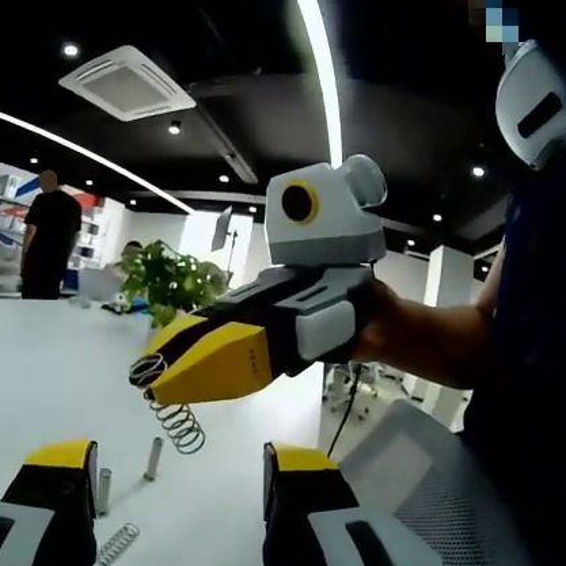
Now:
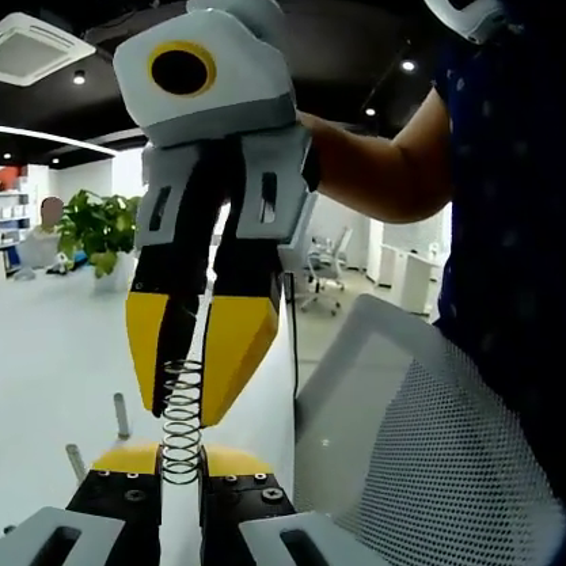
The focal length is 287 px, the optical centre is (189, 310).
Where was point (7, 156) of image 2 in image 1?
[89, 183]
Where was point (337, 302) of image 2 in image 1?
[366, 407]
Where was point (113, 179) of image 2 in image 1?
[183, 236]
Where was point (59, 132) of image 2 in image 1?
[143, 175]
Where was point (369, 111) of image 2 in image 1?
[436, 217]
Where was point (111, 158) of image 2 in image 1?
[186, 215]
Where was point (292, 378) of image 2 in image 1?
hidden
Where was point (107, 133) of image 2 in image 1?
[188, 190]
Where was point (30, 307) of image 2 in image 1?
[80, 333]
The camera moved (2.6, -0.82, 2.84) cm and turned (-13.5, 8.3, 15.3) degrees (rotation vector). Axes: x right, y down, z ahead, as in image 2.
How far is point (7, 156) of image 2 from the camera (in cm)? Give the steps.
Match in image 1: (89, 183)
Lens distortion: too large to triangulate
Depth: about 440.1 cm
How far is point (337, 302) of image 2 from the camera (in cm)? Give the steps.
Match in image 1: (366, 407)
Lens distortion: too large to triangulate
Depth: about 349.5 cm
